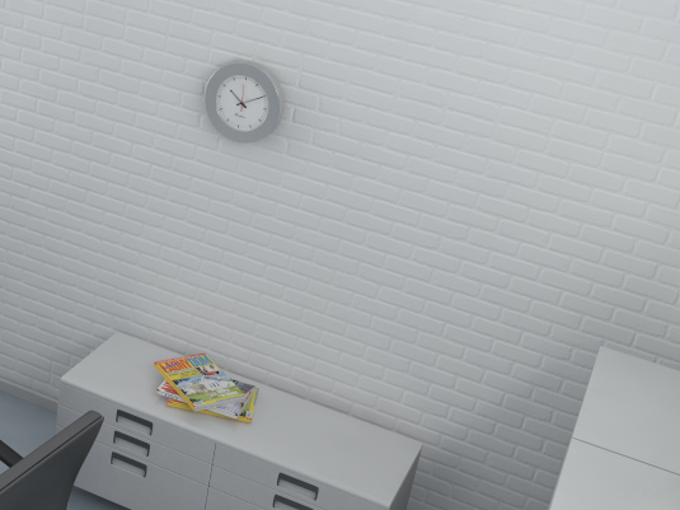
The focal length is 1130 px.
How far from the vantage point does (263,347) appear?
4152 millimetres

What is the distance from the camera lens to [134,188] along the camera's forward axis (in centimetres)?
410

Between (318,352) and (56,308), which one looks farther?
(56,308)

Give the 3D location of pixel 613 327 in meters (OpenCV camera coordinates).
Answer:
(0.86, 0.23, 3.69)

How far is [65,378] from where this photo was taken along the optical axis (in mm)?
3928

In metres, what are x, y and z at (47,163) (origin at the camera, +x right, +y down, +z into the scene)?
(-1.11, -0.35, 4.19)

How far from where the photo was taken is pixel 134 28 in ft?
12.7

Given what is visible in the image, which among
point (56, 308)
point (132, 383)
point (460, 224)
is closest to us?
point (460, 224)

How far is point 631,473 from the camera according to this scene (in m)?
2.85

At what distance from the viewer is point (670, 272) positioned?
3574 mm

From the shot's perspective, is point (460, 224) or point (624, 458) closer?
point (624, 458)

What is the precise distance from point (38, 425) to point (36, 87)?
1.36m

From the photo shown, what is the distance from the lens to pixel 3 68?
4110 millimetres

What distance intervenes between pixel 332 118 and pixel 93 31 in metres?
0.93

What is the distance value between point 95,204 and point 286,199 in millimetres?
780

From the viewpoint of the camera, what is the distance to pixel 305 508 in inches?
148

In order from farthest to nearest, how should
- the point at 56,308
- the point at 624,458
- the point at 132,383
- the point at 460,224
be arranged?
the point at 56,308
the point at 132,383
the point at 460,224
the point at 624,458

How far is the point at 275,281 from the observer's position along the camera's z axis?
13.3 feet

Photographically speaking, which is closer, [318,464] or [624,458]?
[624,458]

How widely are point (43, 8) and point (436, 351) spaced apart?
6.08 ft

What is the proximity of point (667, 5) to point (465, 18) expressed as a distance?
0.58 metres

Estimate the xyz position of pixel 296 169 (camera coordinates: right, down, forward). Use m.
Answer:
(-0.15, -0.29, 3.86)

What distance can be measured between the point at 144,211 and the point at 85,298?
48 centimetres
